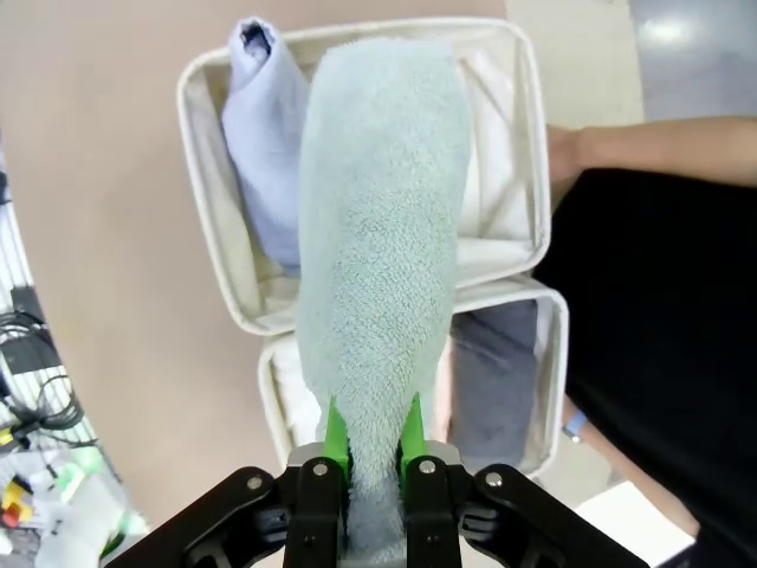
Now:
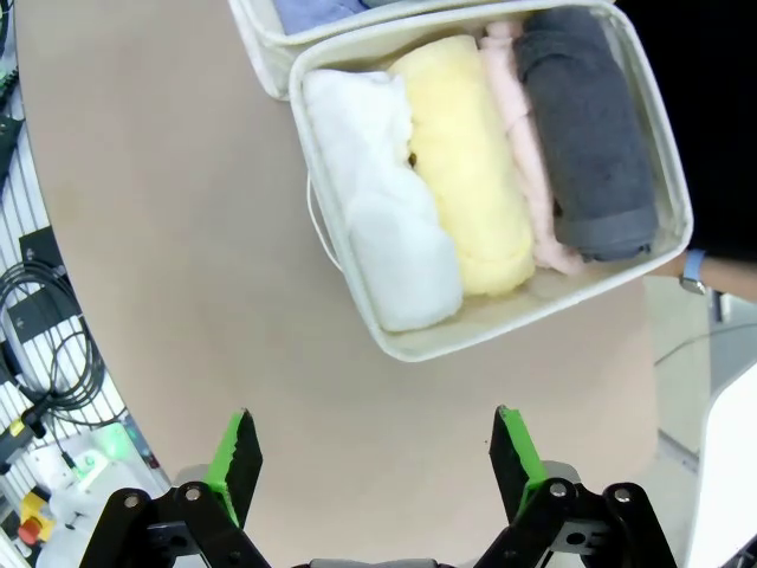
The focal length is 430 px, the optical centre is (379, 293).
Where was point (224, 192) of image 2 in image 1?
[199, 349]
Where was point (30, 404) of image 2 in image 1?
[18, 421]
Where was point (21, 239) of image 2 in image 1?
[12, 292]
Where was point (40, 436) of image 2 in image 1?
[26, 447]
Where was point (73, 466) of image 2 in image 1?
[56, 477]
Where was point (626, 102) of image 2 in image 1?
[526, 388]
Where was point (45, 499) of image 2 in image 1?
[27, 490]
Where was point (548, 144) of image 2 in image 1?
[455, 394]
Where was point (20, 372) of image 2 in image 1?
[9, 394]
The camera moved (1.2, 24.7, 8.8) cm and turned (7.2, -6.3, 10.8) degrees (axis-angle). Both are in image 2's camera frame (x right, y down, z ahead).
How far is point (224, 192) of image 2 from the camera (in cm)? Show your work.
In image 1: (199, 349)
Lens distortion: too large to triangulate
Depth by eye ≈ 37.4 cm
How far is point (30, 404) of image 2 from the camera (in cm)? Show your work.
In image 1: (18, 421)
Lens distortion: too large to triangulate
Depth by eye ≈ 51.2 cm
